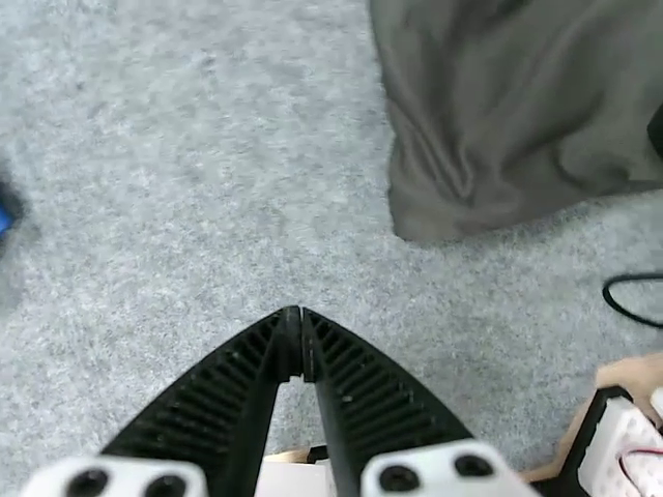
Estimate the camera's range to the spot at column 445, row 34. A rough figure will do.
0.25 meters.

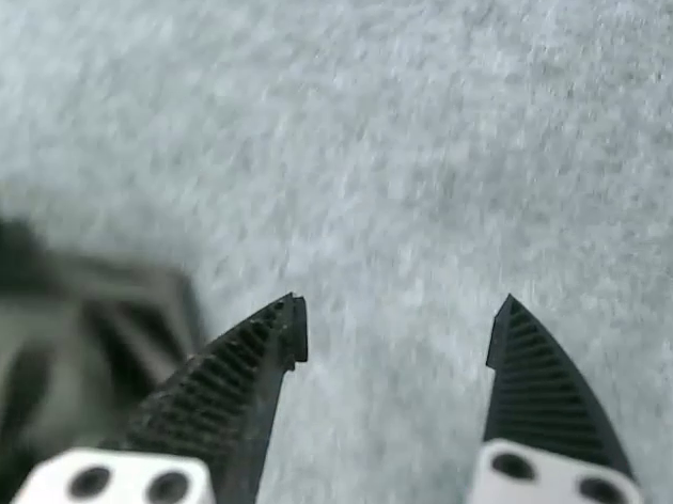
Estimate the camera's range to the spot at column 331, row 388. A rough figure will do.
0.20 meters.

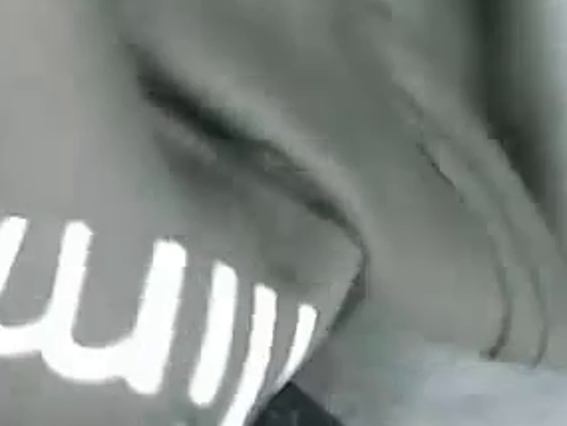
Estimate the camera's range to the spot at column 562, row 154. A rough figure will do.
0.22 meters.

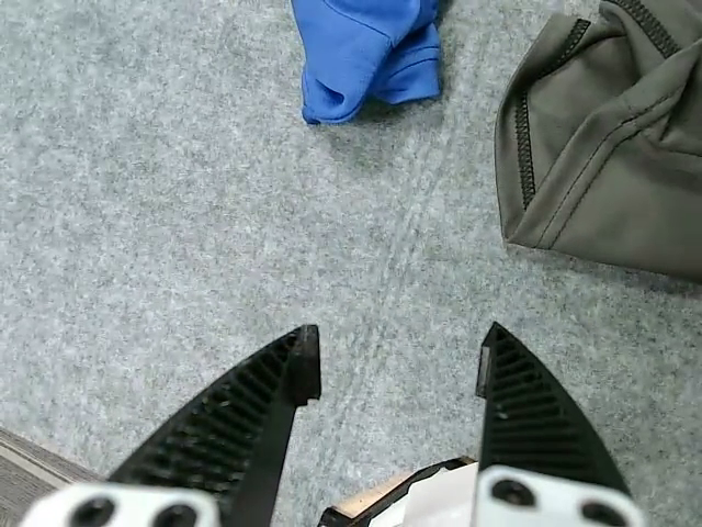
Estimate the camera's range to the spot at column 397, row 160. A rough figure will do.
0.27 meters.

